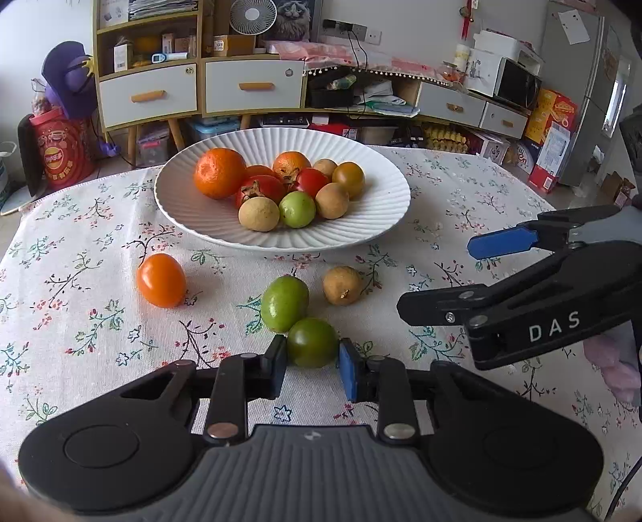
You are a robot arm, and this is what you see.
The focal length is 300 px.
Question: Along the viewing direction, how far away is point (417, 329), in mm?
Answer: 179 millimeters

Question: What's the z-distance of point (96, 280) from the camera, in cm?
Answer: 18.0 centimeters

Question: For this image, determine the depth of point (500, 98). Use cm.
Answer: 114.9 centimeters

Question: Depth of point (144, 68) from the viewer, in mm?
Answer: 692 millimeters

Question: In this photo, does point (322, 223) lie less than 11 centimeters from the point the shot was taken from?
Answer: no

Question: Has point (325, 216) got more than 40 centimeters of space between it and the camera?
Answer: no

